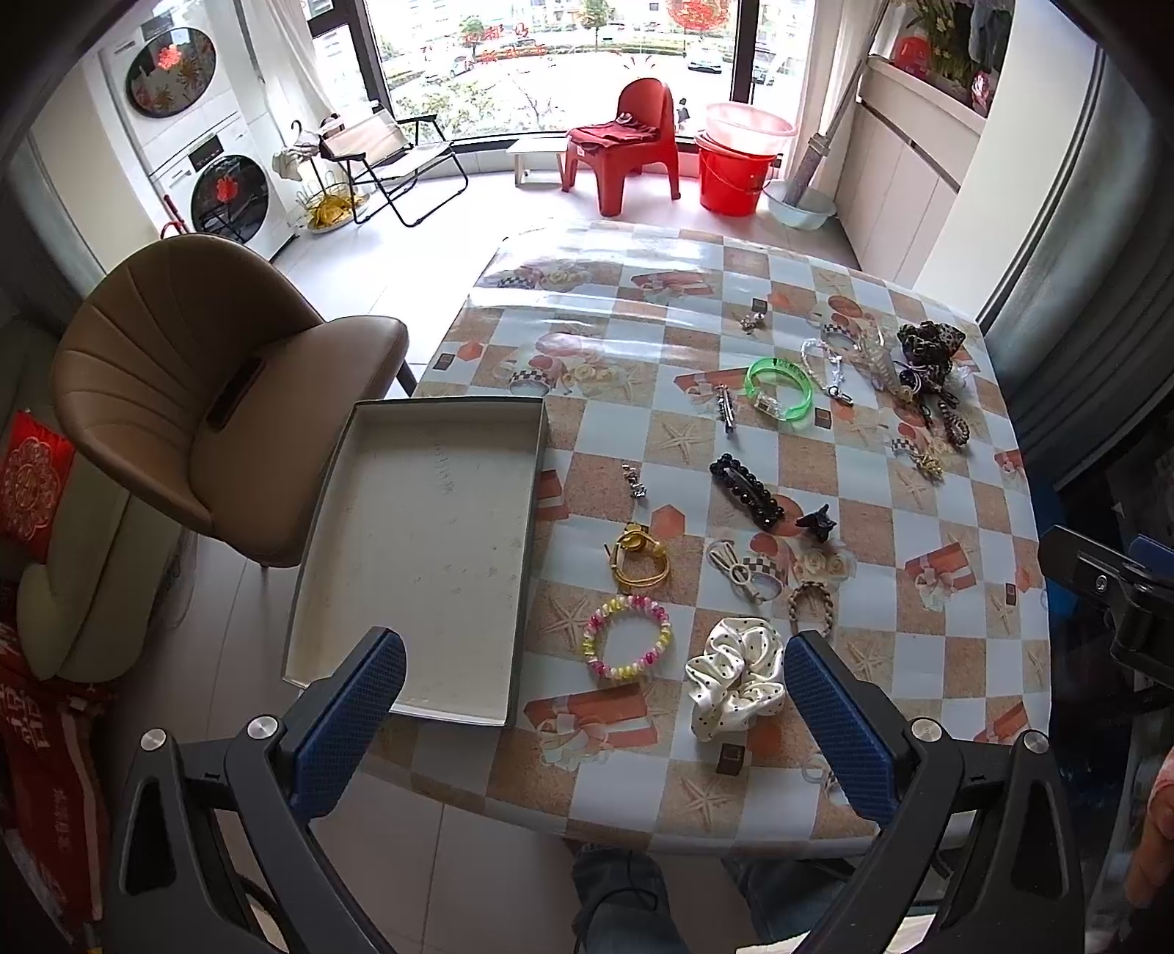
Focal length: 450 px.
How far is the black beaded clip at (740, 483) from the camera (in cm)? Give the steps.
Real size ≈ 8.1 cm
Opposite edges: (718, 458), (775, 522)
Size in pixels = √((775 - 718)² + (522 - 458)²) = 86 px
Distance from the camera = focal length × real size / size in pixels = 450 × 8.1 / 86 = 42.4 cm
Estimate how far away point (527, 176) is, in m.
1.757
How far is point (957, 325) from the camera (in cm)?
50.3
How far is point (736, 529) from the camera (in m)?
0.393
